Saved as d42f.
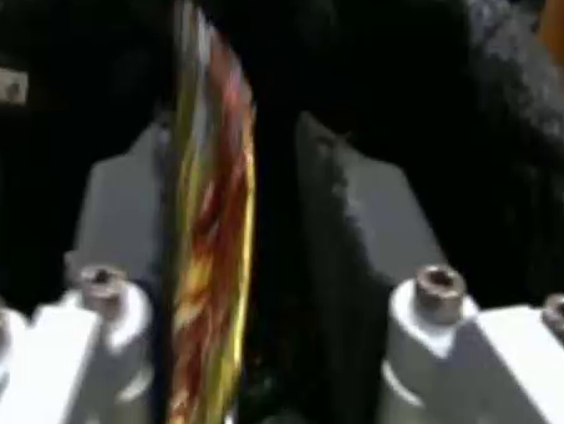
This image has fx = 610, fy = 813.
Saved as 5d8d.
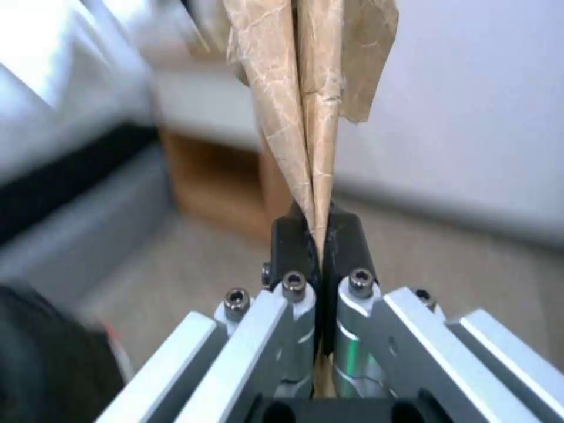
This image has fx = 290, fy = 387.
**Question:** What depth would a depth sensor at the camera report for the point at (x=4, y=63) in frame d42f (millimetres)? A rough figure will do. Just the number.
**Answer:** 253

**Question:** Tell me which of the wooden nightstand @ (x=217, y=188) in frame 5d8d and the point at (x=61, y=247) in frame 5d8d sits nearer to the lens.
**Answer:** point at (x=61, y=247) in frame 5d8d

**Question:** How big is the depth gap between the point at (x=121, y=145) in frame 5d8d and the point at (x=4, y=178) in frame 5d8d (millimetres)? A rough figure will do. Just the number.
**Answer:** 231

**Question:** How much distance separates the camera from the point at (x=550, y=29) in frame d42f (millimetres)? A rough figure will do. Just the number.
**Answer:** 1070

